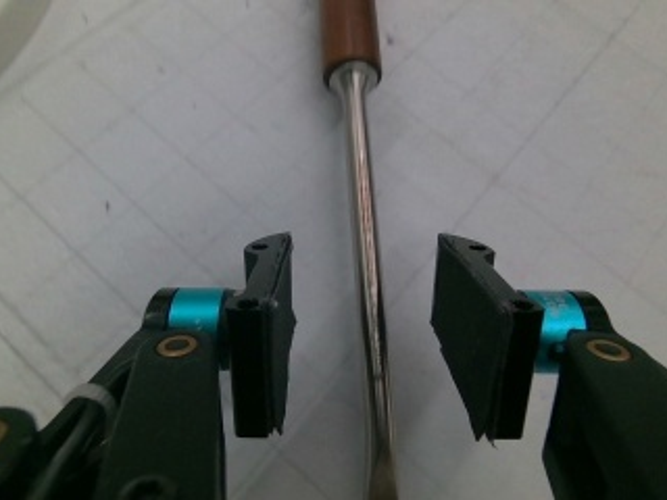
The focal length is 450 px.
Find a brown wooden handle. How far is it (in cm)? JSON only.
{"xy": [349, 36], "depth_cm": 13.0}
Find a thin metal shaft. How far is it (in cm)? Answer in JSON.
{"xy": [353, 80], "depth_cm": 12.2}
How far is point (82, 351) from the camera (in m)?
0.113
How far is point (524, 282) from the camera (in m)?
0.130
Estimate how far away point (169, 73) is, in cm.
14.1
